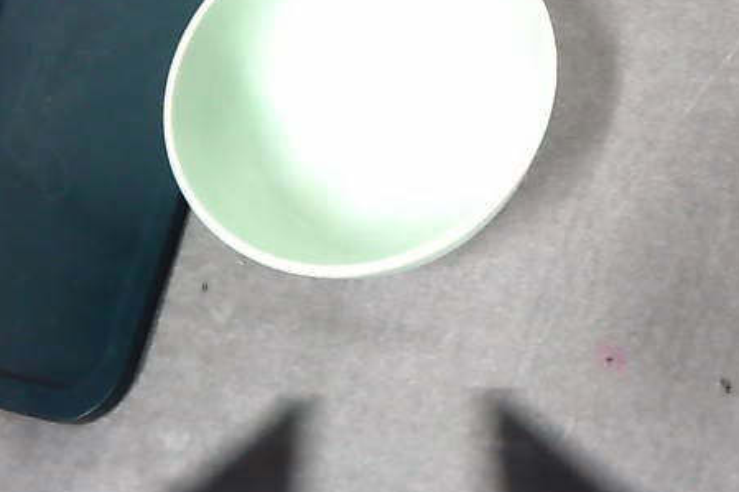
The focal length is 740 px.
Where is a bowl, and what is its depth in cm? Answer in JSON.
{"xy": [364, 92], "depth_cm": 31.5}
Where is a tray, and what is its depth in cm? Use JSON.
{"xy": [35, 125], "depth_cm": 33.7}
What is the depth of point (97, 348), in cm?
29.7
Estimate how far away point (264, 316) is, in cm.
29.3
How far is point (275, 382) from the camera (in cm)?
28.3
